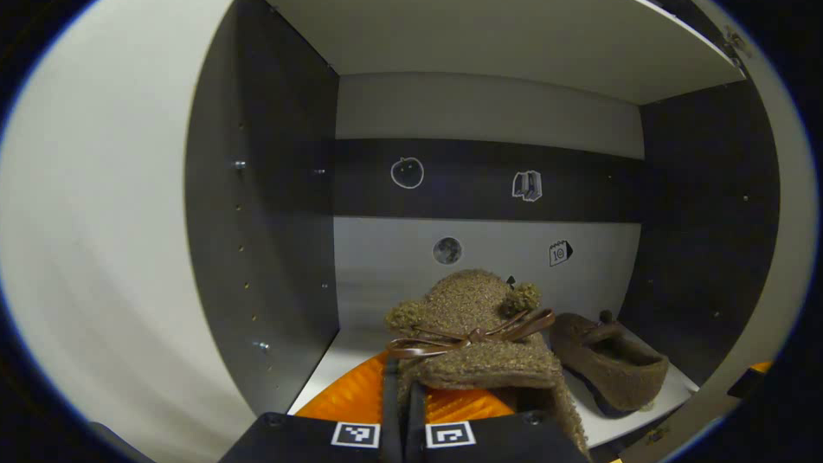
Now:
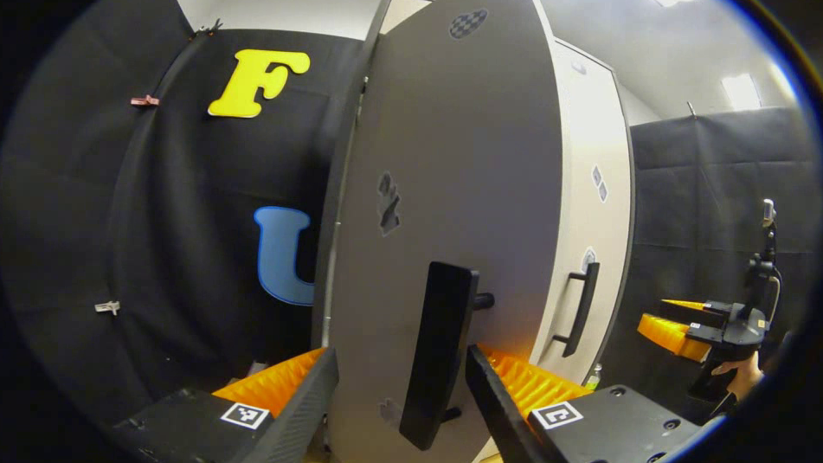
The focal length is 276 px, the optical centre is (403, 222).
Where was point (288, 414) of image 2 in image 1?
on the gripper
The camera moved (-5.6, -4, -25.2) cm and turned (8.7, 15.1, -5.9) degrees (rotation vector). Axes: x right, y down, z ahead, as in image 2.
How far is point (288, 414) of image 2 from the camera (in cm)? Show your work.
Match in image 1: it moves with the camera, so can't triangulate
Depth ≈ 7.0 cm
